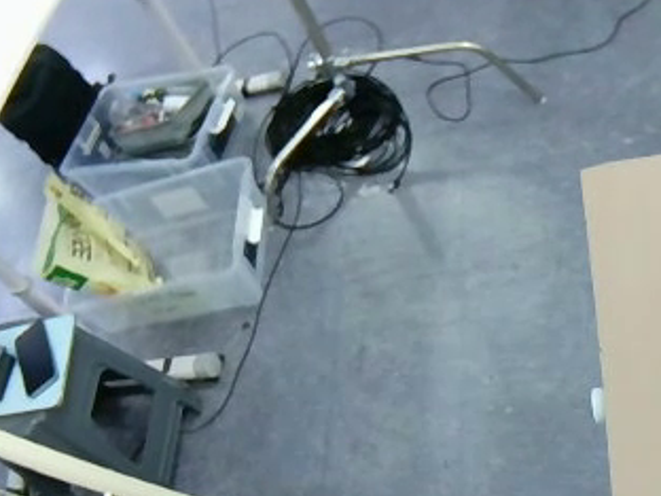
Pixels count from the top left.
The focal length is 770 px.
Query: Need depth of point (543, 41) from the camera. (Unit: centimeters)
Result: 199.5 cm
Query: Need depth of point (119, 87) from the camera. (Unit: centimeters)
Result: 242.2 cm
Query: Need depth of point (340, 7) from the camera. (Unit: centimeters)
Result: 242.5 cm
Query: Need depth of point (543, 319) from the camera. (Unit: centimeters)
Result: 154.1 cm
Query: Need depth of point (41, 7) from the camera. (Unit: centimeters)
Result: 134.0 cm
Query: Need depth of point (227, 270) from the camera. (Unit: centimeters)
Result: 180.0 cm
